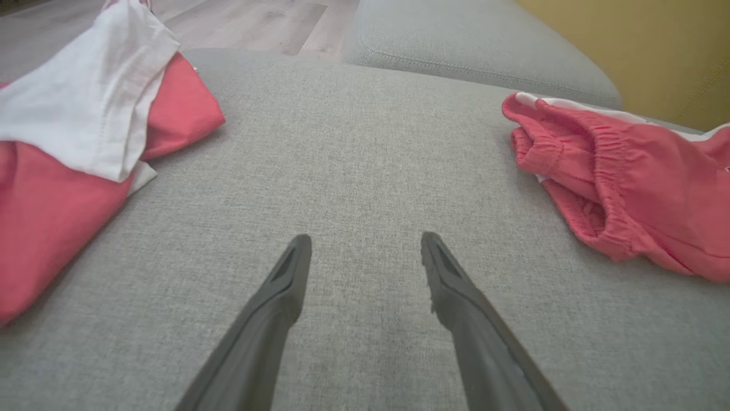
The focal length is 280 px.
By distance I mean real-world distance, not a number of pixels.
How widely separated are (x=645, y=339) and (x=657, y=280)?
0.04 meters

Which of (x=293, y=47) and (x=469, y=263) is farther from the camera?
(x=293, y=47)

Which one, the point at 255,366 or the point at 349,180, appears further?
the point at 349,180

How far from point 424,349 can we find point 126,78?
230 mm

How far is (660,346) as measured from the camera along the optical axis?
5.10 inches

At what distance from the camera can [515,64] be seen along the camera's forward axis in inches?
19.35

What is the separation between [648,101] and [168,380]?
810 millimetres

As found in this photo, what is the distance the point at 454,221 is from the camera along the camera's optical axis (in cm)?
16.4

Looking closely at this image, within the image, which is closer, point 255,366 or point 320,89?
point 255,366

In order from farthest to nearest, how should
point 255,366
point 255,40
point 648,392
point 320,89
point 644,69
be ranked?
point 255,40, point 644,69, point 320,89, point 648,392, point 255,366

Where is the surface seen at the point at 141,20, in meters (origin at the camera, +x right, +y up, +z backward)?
(-0.155, 0.137, -0.183)

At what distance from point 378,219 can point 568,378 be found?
0.11 m

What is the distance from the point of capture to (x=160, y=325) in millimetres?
114

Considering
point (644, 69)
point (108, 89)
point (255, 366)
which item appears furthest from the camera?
point (644, 69)

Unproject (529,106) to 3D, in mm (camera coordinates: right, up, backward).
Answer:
(120, 82, -201)

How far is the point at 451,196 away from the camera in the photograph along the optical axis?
0.18 metres

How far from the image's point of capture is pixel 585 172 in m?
0.16

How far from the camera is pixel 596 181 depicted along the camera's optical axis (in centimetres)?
15.4

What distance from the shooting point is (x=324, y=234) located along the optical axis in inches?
5.84

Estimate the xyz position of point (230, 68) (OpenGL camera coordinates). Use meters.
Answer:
(-0.136, 0.151, -0.276)

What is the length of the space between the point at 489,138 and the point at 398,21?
443 mm

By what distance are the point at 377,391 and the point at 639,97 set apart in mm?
764

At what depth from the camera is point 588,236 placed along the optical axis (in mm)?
153
